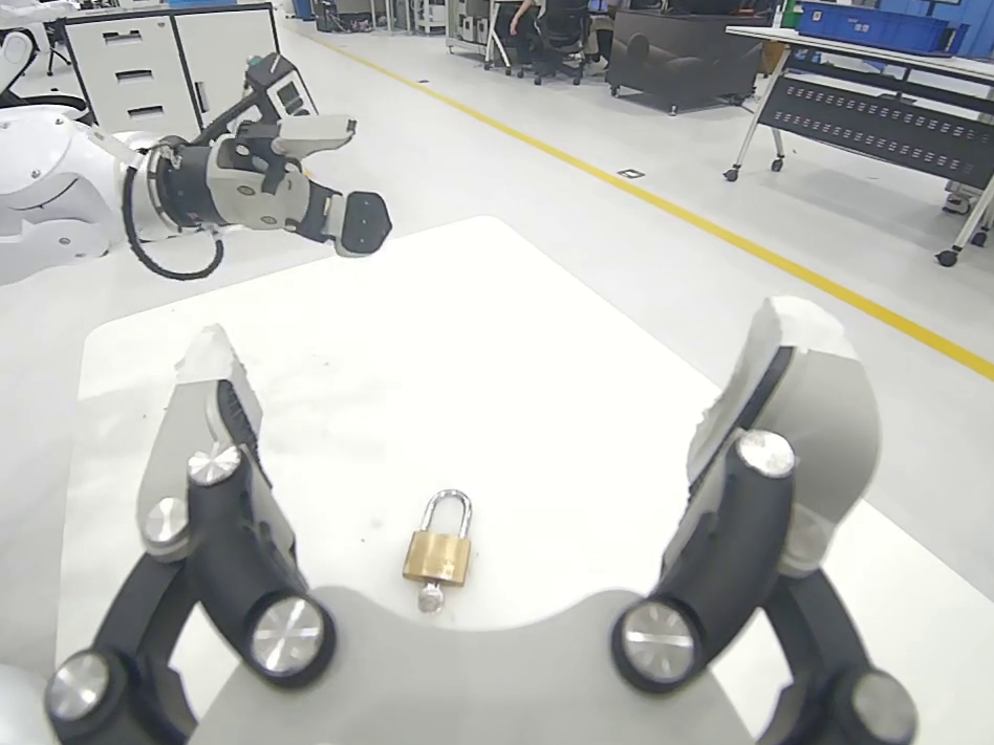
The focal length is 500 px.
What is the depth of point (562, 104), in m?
4.42
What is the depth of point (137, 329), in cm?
63.1
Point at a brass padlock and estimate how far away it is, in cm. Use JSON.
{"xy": [436, 559], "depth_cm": 36.2}
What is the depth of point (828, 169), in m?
3.02
